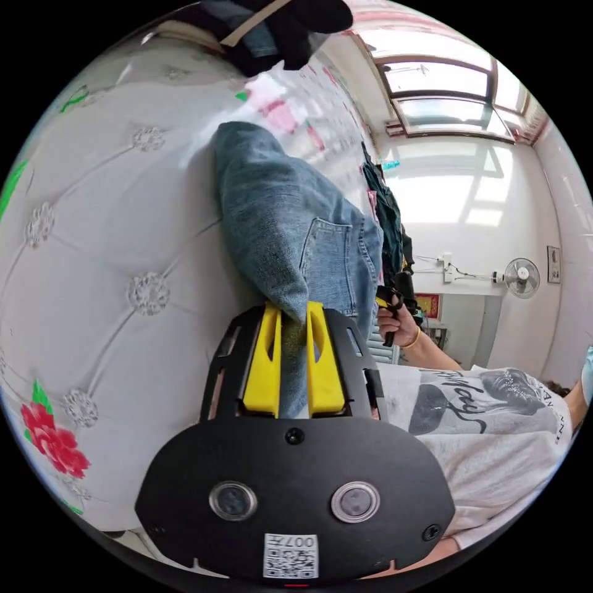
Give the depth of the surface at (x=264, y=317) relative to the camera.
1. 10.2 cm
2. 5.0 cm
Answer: 1
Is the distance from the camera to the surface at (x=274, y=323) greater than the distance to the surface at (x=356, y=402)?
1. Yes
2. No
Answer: 1
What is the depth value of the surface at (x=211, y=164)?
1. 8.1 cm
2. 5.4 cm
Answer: 1
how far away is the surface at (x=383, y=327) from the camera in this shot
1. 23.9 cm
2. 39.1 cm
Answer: 2
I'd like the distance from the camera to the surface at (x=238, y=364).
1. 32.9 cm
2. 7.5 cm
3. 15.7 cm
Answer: 2
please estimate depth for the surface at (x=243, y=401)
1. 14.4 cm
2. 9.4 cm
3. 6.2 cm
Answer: 3
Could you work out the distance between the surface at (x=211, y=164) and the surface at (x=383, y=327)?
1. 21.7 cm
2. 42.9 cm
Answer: 2
